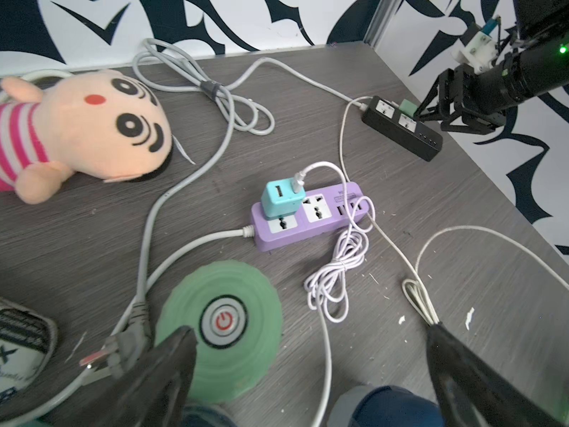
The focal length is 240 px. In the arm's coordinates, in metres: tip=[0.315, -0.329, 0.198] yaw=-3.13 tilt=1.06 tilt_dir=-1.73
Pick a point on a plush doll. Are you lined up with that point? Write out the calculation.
Plush doll: pixel (68, 132)
Spot straight below the gripper: (272, 351)
Offset right in the picture ≈ -0.185 m
Offset up in the picture ≈ 0.151 m
Picture right, in the arm's axes = (cos(yaw), sin(yaw)) = (cos(-3.13), sin(-3.13)) = (-1.000, -0.012)
Picture up, in the arm's axes = (-sin(yaw), cos(yaw)) = (0.012, -1.000)
Move = offset right * picture right + offset up * picture up = -0.185 * (-1.000, -0.012) + 0.151 * (0.012, -1.000) = (0.187, -0.149) m
Target = tip + move = (0.315, -0.329) + (0.187, -0.149) = (0.502, -0.478) m
Length of the move = sqrt(0.187^2 + (-0.149)^2) = 0.239 m
Lined up (within 0.02 m)? 0.239 >= 0.02, so no
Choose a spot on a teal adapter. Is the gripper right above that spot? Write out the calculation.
Teal adapter: pixel (280, 200)
Spot straight below the gripper: (272, 351)
Offset right in the picture ≈ 0.003 m
Offset up in the picture ≈ 0.128 m
Picture right, in the arm's axes = (cos(yaw), sin(yaw)) = (cos(-3.13), sin(-3.13)) = (-1.000, -0.012)
Picture up, in the arm's axes = (-sin(yaw), cos(yaw)) = (0.012, -1.000)
Move = offset right * picture right + offset up * picture up = 0.003 * (-1.000, -0.012) + 0.128 * (0.012, -1.000) = (-0.001, -0.128) m
Target = tip + move = (0.315, -0.329) + (-0.001, -0.128) = (0.314, -0.457) m
Length of the move = sqrt((-0.001)^2 + (-0.128)^2) = 0.128 m
Lined up (within 0.02 m)? 0.128 >= 0.02, so no
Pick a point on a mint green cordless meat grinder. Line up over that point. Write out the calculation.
Mint green cordless meat grinder: pixel (219, 324)
Spot straight below the gripper: (272, 351)
Offset right in the picture ≈ -0.036 m
Offset up in the picture ≈ 0.012 m
Picture right, in the arm's axes = (cos(yaw), sin(yaw)) = (cos(-3.13), sin(-3.13)) = (-1.000, -0.012)
Picture up, in the arm's axes = (-sin(yaw), cos(yaw)) = (0.012, -1.000)
Move = offset right * picture right + offset up * picture up = -0.036 * (-1.000, -0.012) + 0.012 * (0.012, -1.000) = (0.036, -0.012) m
Target = tip + move = (0.315, -0.329) + (0.036, -0.012) = (0.351, -0.341) m
Length of the move = sqrt(0.036^2 + (-0.012)^2) = 0.038 m
Already lined up (within 0.02 m)? 0.038 >= 0.02, so no
